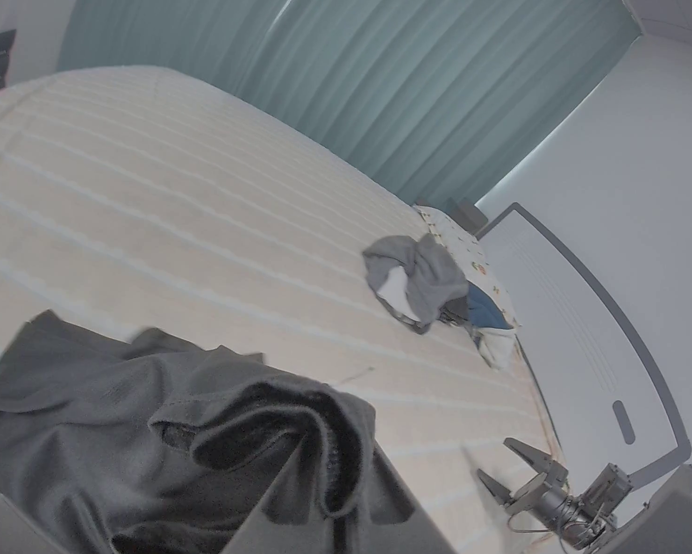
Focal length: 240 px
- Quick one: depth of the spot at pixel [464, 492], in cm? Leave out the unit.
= 26.3
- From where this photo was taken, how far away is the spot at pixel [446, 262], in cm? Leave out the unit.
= 50.4
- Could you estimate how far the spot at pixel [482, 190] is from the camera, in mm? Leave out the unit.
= 1579
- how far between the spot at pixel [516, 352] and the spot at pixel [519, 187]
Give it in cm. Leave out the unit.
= 107.8
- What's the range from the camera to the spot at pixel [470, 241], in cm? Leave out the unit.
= 120.4
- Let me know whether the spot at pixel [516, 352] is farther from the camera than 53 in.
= no
